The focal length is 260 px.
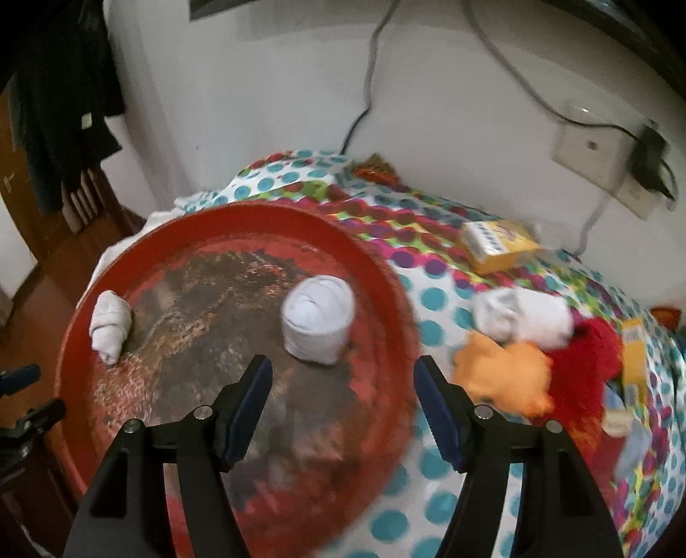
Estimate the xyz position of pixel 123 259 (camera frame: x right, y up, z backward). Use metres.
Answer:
(-0.243, 0.036, -0.217)

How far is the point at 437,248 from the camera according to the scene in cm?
26.2

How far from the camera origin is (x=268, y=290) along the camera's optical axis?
231 mm

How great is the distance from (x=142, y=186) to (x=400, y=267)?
1300 mm

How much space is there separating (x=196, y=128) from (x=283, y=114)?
0.307m

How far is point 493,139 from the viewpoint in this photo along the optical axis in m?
0.242

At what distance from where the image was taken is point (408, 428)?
0.125 m

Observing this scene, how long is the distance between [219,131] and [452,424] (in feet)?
2.098

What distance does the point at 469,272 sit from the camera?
245mm

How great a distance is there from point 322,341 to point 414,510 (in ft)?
0.421

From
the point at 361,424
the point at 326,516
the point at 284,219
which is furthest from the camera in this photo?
the point at 284,219

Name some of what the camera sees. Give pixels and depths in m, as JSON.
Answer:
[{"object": "large round red tray", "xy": [382, 301], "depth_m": 0.200}, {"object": "stubby cylinder", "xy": [318, 319], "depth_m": 0.161}]

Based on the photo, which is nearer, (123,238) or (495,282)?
(495,282)

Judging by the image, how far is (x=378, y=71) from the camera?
0.250 meters

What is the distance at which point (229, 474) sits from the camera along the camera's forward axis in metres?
0.133

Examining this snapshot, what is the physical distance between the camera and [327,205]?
31.0cm

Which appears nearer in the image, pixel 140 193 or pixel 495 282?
pixel 495 282

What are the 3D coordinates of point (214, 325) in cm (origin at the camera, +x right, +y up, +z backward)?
(-11.0, -2.9, -20.8)
